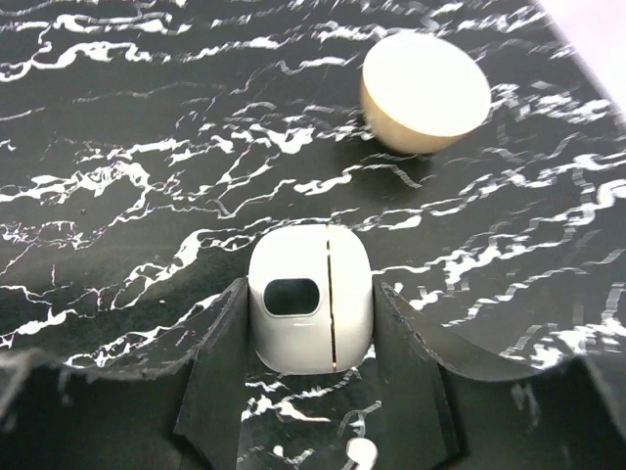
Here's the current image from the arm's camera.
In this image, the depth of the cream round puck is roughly three hundred thirty-six millimetres.
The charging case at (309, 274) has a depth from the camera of one hundred thirty-one millimetres.
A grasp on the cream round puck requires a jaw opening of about one hundred seventeen millimetres.
